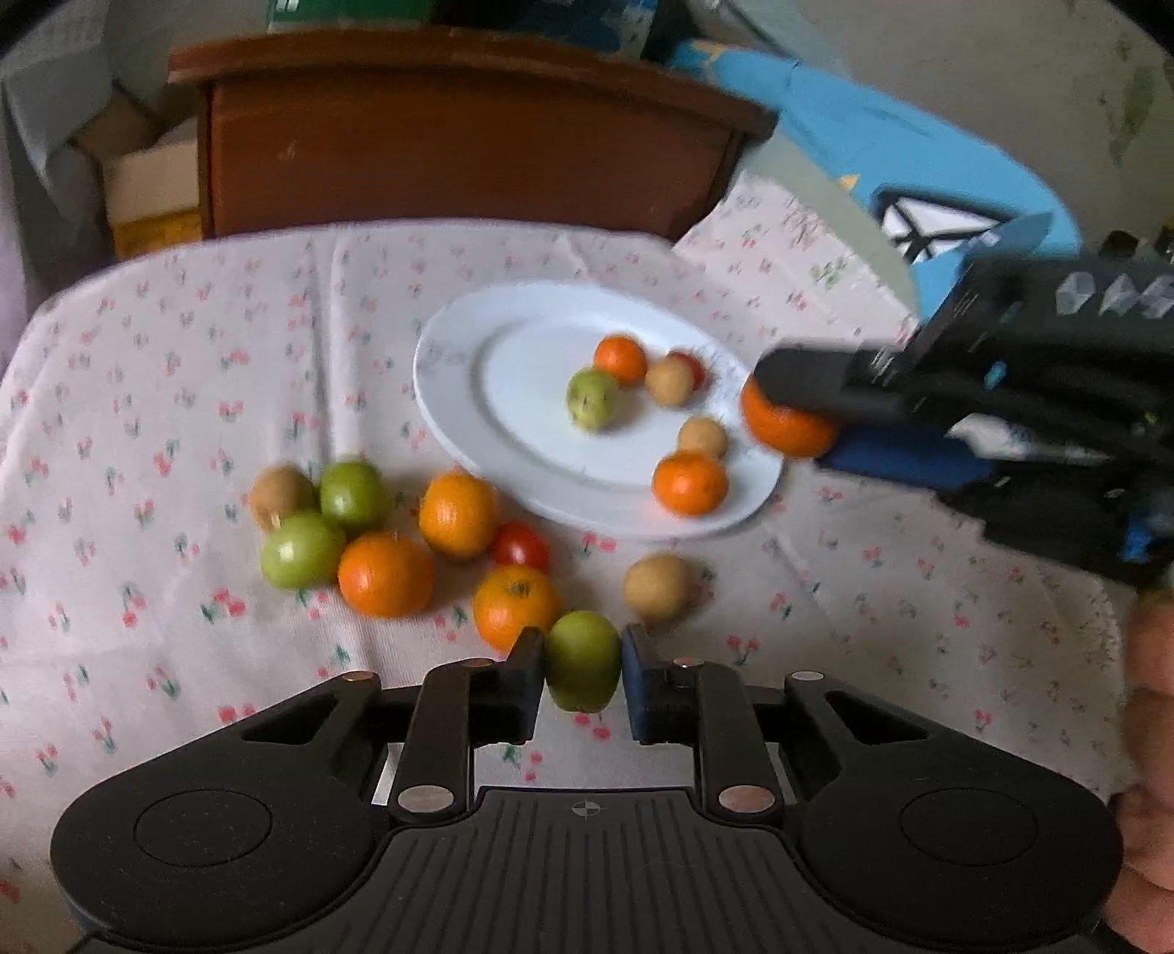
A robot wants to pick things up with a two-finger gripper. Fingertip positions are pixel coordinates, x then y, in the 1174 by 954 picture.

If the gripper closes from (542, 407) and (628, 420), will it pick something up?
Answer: Yes

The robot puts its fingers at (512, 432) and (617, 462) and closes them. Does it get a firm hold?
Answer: No

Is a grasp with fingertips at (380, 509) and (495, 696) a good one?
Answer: No

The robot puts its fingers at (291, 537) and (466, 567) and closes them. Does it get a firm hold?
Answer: No

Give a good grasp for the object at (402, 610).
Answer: [[316, 474], [418, 636]]

